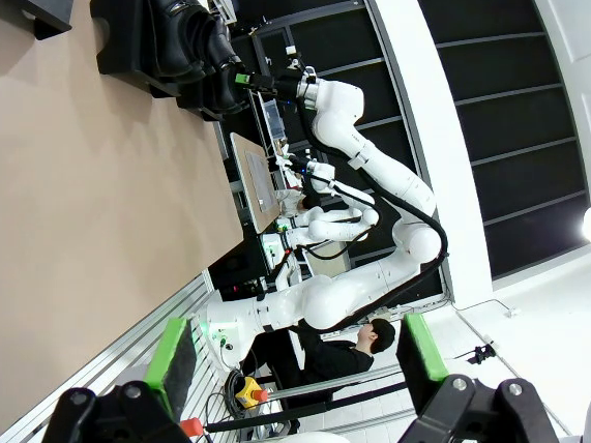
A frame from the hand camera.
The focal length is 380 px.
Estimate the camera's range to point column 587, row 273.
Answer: 4.23 metres
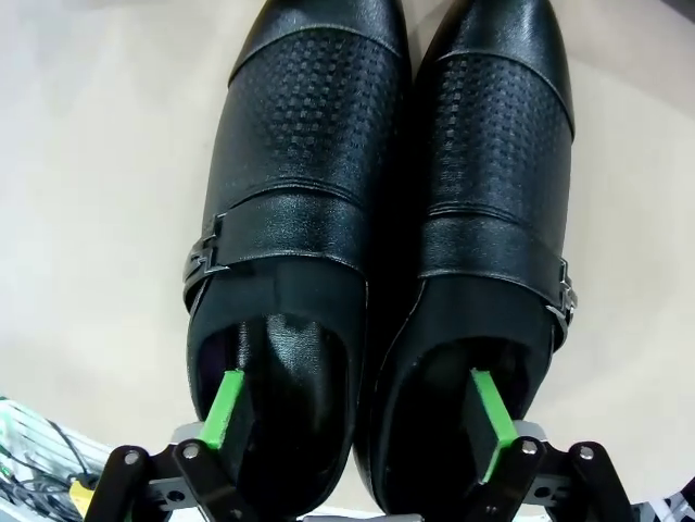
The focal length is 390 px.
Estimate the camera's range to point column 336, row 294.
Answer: 0.12 metres
